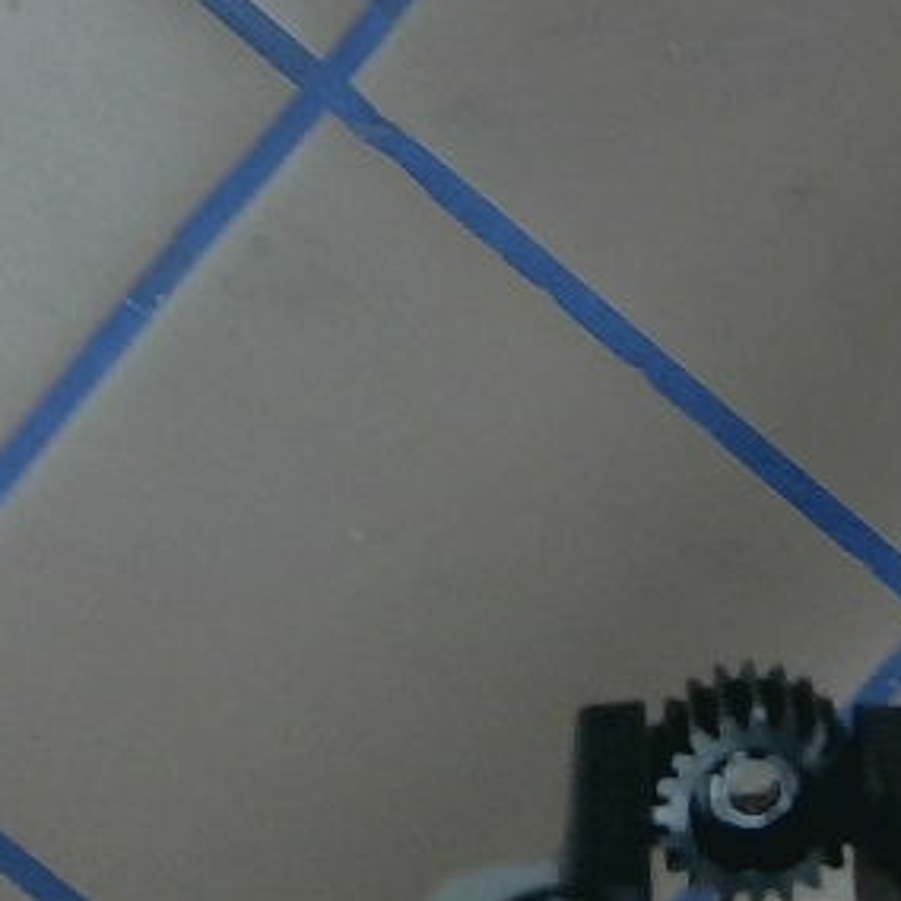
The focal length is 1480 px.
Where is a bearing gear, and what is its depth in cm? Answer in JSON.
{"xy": [750, 743], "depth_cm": 14.8}
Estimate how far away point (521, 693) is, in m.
0.442
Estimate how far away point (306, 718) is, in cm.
44.2
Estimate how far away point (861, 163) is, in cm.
42.9
